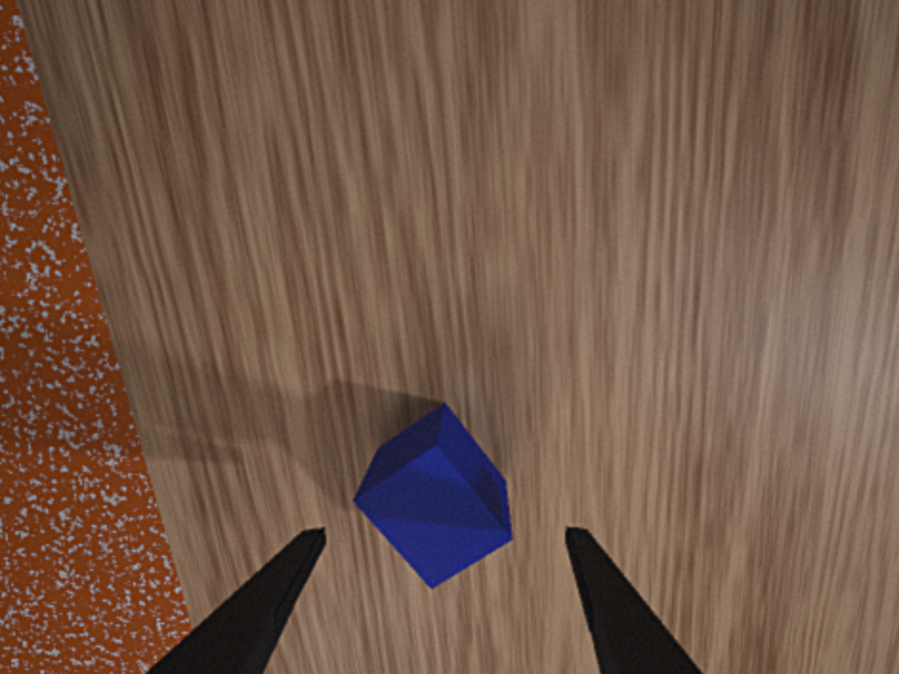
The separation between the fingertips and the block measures 0.010 metres.
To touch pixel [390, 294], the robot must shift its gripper 0.017 metres to the left, 0.057 metres up and 0.030 metres forward.
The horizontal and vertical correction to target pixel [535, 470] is 0.026 metres to the right and 0.001 metres up.
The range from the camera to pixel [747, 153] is 0.121 metres.
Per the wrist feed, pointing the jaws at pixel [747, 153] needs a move up.
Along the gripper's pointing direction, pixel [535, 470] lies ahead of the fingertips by 0.031 metres.
